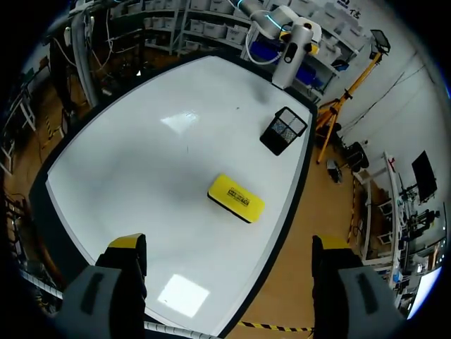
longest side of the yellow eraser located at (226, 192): 4.2 inches.
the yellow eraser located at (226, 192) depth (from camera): 11.0 inches.
